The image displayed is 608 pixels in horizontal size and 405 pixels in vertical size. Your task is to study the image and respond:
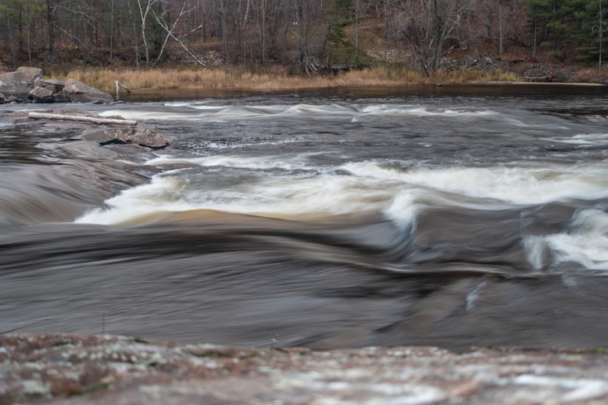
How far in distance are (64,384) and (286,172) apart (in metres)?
8.24

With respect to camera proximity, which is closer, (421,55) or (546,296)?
(546,296)

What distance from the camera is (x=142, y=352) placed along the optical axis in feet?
6.43

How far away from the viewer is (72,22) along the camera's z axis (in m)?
46.3

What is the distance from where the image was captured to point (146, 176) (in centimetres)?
962

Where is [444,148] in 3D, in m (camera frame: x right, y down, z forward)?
(2.71, -1.04, 11.87)

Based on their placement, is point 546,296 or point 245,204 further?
point 245,204

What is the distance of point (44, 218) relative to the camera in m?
7.05

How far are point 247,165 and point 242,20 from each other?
128 ft

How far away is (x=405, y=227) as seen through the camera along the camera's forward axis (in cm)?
648

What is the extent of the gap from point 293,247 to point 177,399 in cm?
414

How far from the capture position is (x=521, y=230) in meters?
6.20

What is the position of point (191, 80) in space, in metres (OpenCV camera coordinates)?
(-6.29, -6.80, 34.27)

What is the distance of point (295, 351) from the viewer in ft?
7.60

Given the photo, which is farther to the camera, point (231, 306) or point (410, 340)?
point (231, 306)

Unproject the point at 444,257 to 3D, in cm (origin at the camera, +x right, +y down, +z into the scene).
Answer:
(123, 49, 537)

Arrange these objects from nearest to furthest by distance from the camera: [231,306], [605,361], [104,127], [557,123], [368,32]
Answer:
[605,361] < [231,306] < [104,127] < [557,123] < [368,32]

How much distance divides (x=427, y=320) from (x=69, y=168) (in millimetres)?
6798

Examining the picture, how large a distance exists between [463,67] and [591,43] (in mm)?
10080

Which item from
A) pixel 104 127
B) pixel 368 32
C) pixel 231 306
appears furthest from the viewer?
pixel 368 32

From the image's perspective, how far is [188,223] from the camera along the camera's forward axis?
6644 millimetres

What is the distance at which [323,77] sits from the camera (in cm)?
3832

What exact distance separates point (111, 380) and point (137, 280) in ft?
9.80
